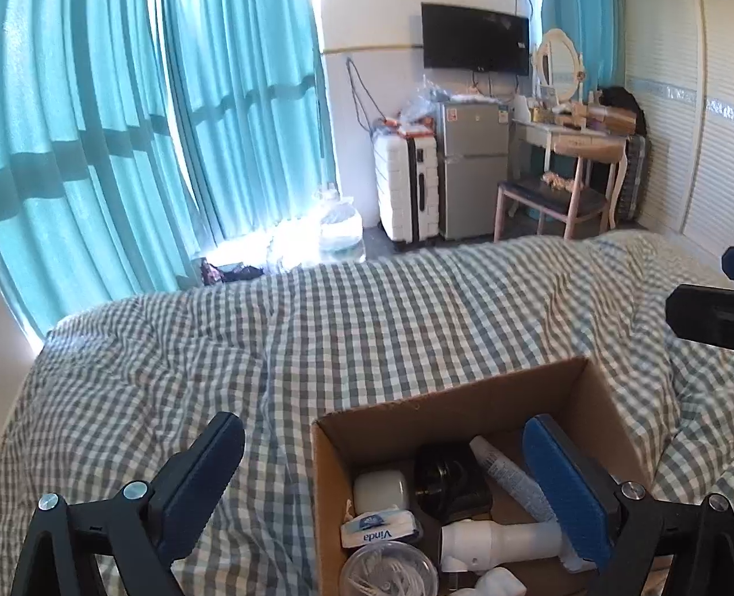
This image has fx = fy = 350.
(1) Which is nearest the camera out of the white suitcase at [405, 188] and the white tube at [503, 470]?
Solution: the white tube
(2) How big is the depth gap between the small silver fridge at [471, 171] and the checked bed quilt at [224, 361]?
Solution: 134.2 centimetres
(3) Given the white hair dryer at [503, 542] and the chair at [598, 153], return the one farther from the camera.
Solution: the chair
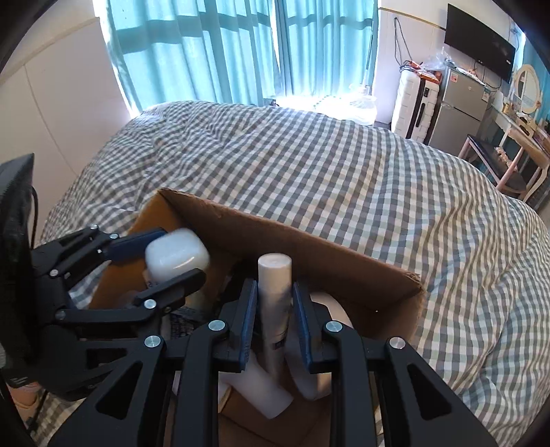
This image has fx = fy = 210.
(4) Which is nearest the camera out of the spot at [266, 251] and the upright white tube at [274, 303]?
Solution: the upright white tube at [274, 303]
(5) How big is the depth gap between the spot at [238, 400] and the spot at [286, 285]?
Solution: 5.0 centimetres
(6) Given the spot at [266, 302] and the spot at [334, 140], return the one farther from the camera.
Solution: the spot at [334, 140]
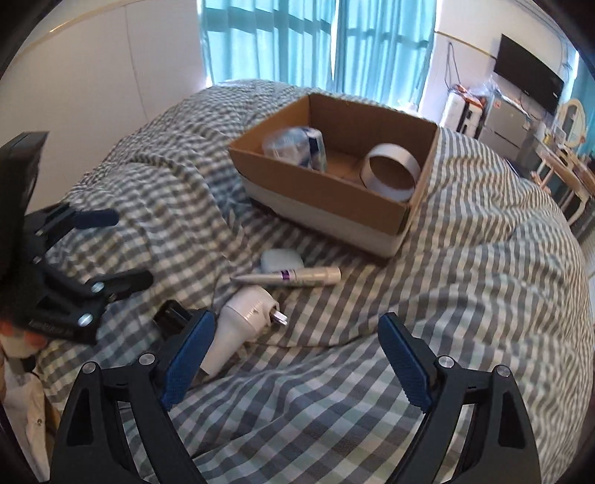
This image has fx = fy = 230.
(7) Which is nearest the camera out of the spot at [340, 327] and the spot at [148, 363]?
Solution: the spot at [148, 363]
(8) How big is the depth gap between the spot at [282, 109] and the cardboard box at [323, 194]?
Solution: 7.5 centimetres
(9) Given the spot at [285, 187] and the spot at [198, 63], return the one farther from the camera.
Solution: the spot at [198, 63]
